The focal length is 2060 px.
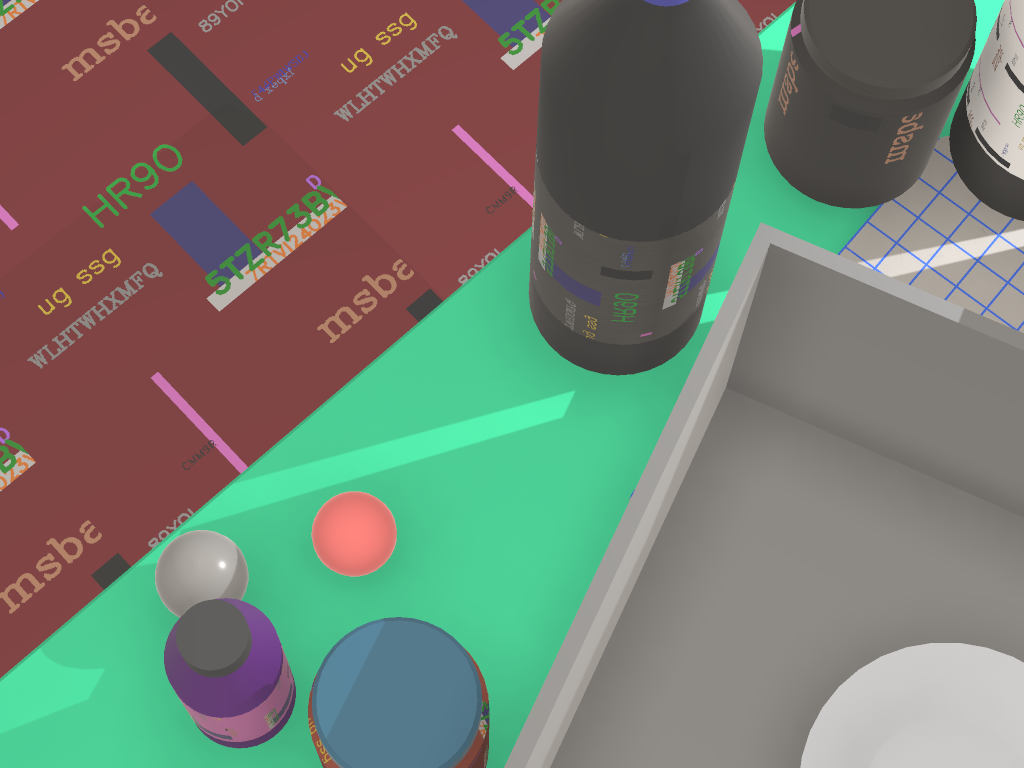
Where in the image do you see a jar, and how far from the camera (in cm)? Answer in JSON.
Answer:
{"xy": [399, 700], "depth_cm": 84.8}

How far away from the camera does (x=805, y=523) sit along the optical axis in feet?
3.234

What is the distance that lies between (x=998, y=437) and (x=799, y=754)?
0.562 ft

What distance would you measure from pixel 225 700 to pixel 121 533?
39.14 inches

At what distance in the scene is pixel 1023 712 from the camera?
37.08 inches

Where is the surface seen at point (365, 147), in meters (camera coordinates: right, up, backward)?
(-0.141, 0.227, -1.979)

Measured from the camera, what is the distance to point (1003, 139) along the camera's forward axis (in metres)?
0.993

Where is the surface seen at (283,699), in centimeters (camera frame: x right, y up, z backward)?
(-10.2, -14.1, -91.8)

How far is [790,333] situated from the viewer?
3.028 ft

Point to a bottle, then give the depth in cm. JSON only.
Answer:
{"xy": [230, 672], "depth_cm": 85.5}

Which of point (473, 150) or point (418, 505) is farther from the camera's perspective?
point (473, 150)

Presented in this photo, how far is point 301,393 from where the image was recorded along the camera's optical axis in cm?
188.6

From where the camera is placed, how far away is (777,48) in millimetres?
1083

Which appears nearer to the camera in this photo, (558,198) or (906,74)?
(558,198)

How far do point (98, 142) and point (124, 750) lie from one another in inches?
44.41

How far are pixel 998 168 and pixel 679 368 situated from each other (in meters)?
0.186

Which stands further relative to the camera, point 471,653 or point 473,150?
point 473,150

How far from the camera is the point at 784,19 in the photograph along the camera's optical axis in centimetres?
108.9

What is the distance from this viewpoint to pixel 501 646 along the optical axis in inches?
37.99
